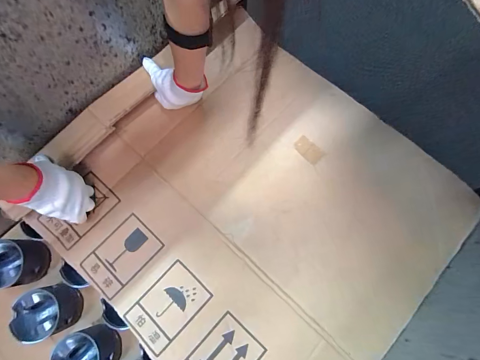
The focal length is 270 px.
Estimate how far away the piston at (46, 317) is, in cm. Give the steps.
Edge pixels: (9, 330), (81, 294)
Real span ≈ 15.2 cm
Span in pixels = √((81 − 9)² + (330 − 294)²) = 80 px
Depth = focal length × real span ÷ span in pixels = 270 × 15.2 ÷ 80 = 51.3 cm
